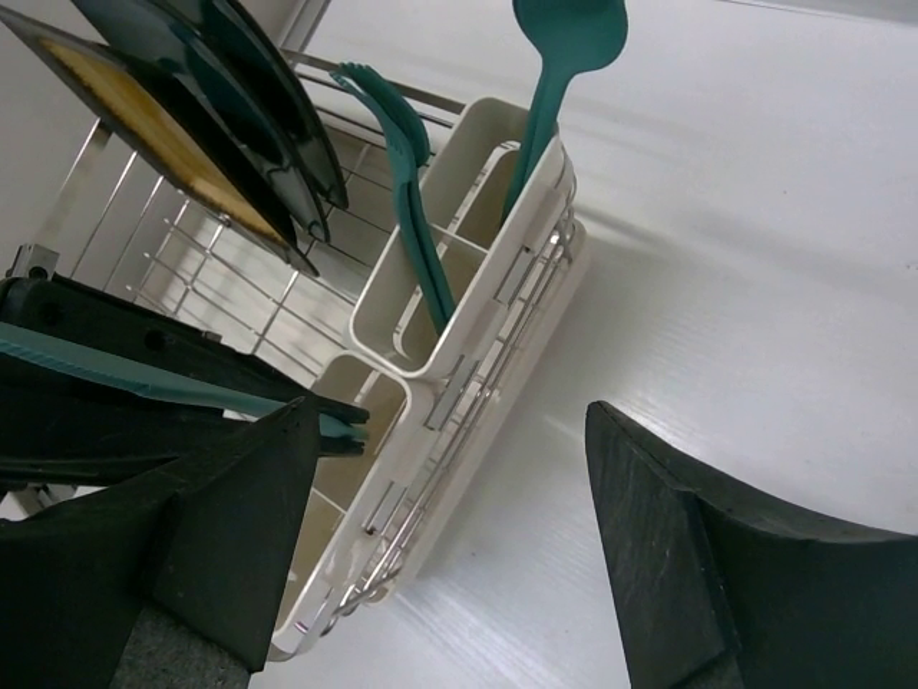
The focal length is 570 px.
The sideways correction needed to align the end effector with the teal utensil near [578, 36] is 42 mm right.
The estimated depth of the teal utensil near [578, 36] from the camera is 195 mm.
